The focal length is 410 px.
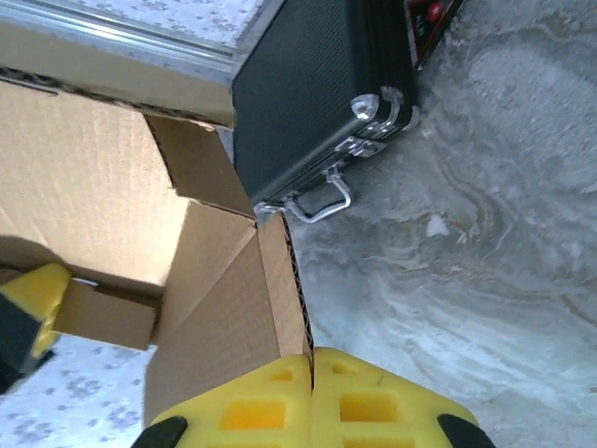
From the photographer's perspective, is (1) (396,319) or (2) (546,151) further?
(1) (396,319)

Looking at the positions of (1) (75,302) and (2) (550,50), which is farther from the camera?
(1) (75,302)

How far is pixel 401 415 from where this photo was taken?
6.6 centimetres

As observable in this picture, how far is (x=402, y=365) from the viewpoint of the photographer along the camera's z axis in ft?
1.113

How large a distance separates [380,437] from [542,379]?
0.748ft

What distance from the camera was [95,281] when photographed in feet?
0.991

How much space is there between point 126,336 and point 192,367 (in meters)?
0.106

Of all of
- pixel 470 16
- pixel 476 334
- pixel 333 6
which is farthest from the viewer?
pixel 333 6

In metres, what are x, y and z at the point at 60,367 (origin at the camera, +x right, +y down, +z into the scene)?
(-0.383, 0.231, 0.659)

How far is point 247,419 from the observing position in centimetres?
7.3

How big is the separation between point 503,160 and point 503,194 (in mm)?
23

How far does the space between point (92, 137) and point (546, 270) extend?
0.252m

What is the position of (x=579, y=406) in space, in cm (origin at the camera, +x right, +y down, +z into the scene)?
(15.3, 9.9, 21.6)

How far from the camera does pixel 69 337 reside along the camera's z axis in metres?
0.671

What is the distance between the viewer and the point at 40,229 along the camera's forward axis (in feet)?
0.798

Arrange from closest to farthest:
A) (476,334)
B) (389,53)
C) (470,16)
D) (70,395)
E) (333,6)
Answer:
(476,334) → (470,16) → (389,53) → (333,6) → (70,395)

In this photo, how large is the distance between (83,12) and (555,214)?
821 millimetres

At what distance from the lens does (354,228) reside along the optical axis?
412 mm

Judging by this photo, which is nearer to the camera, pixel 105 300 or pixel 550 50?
pixel 550 50

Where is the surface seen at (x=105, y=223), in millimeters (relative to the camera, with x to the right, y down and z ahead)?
(-110, 0, 232)

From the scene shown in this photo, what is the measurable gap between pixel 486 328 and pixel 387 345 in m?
0.107

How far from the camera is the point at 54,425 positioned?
64.7cm

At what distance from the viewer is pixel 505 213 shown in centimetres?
26.3
